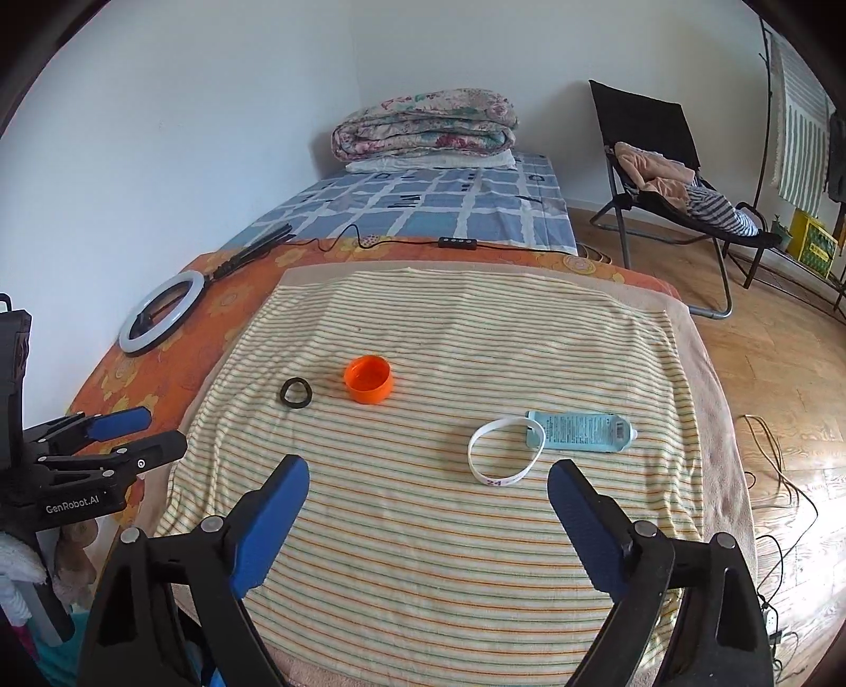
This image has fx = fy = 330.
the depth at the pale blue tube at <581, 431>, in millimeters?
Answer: Around 263 mm.
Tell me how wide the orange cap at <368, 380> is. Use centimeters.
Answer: Around 4.8 cm.
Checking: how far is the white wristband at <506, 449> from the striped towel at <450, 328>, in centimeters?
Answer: Around 15.9 cm.
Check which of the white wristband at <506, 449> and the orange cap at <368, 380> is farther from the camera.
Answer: The orange cap.
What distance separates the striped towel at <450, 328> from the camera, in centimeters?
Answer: Around 36.9 cm.
